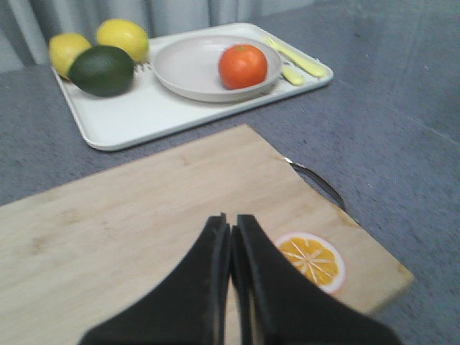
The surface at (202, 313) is nineteen centimetres above the work surface.
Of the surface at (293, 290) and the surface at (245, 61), the surface at (293, 290) is higher.
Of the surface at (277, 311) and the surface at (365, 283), the surface at (365, 283) is lower.
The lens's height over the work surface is twenty-six centimetres.
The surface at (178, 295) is nineteen centimetres above the work surface.
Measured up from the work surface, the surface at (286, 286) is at nineteen centimetres.
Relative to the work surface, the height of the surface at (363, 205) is zero centimetres.
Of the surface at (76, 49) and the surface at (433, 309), the surface at (76, 49) is higher.
